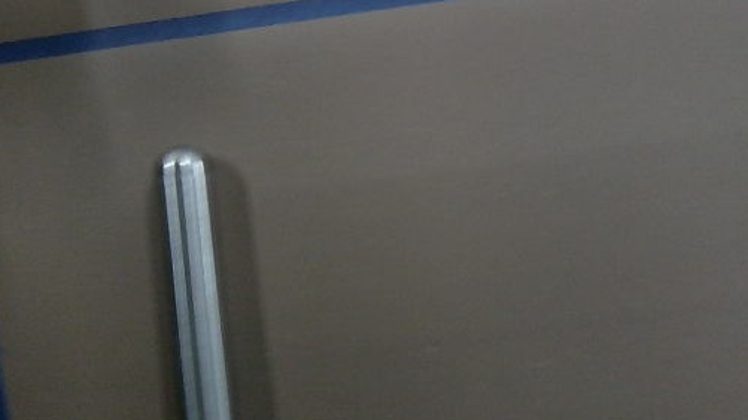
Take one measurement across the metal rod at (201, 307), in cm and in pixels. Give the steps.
Real size ≈ 1.9 cm
Edges: (175, 310), (220, 306)
Apparent size = √((220 − 175)² + (310 − 306)²) = 45 px
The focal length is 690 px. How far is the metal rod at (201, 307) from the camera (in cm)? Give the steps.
Depth = focal length × real size ÷ apparent size = 690 × 1.9 ÷ 45 = 29.1 cm
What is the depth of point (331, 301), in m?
0.312
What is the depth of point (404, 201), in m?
0.311
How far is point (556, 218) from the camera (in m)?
0.308
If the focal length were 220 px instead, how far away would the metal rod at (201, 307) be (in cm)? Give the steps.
Depth = focal length × real size ÷ apparent size = 220 × 1.9 ÷ 45 = 9.3 cm
